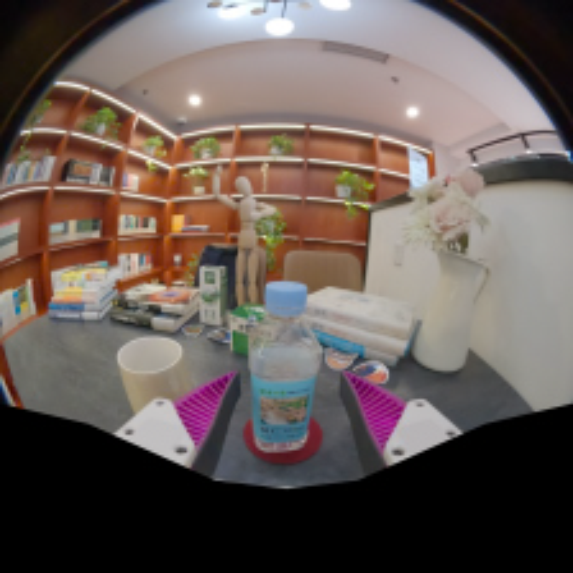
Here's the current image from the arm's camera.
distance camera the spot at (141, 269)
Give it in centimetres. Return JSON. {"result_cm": 200.2}
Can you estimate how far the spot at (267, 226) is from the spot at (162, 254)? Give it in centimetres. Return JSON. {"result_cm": 134.0}
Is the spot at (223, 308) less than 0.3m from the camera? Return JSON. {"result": false}
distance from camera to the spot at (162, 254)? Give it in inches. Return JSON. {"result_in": 93.5}
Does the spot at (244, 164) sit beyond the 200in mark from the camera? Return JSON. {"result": false}
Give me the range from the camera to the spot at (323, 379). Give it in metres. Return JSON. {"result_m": 0.334}
